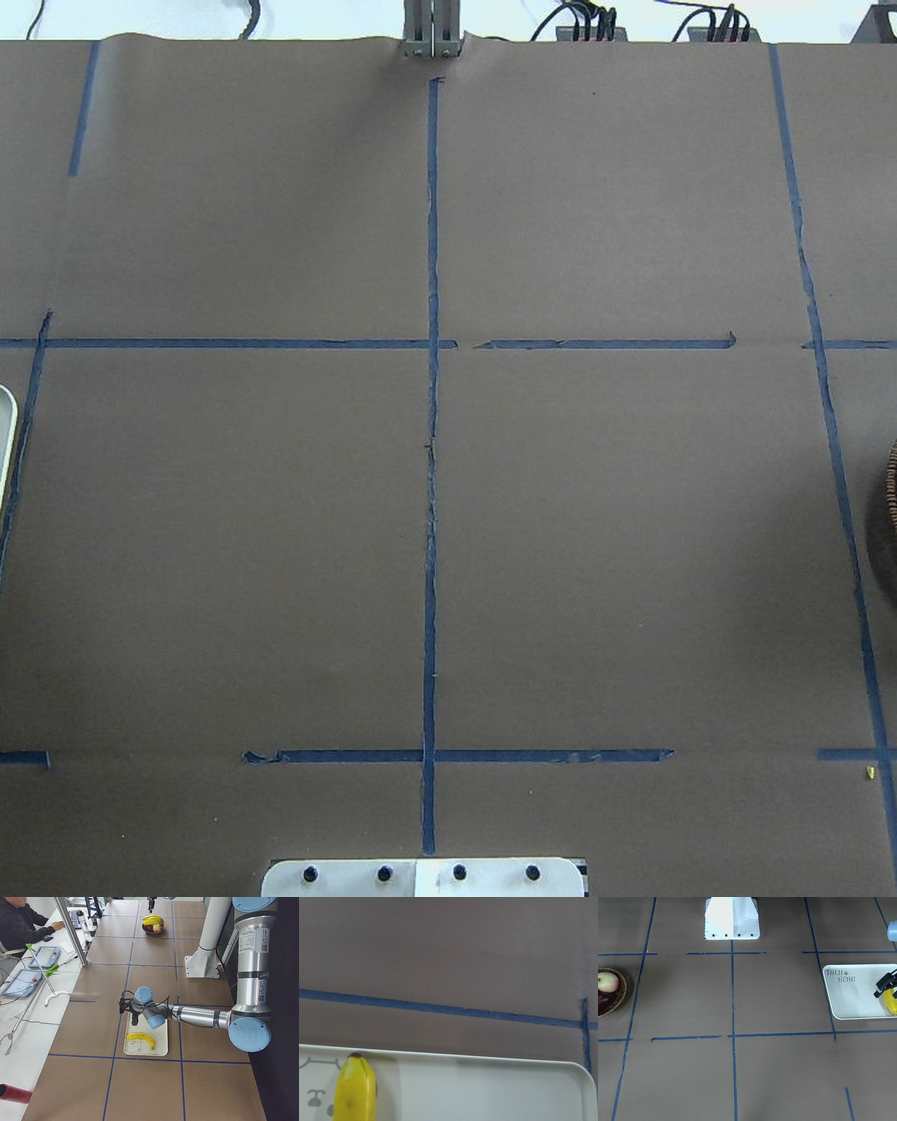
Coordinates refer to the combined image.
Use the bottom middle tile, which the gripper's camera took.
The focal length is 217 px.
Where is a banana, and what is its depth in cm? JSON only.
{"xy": [357, 1091], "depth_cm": 19.0}
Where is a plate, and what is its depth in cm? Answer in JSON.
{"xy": [486, 1088], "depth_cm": 24.3}
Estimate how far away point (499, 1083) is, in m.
0.248
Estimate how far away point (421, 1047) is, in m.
0.241
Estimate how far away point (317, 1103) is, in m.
0.209
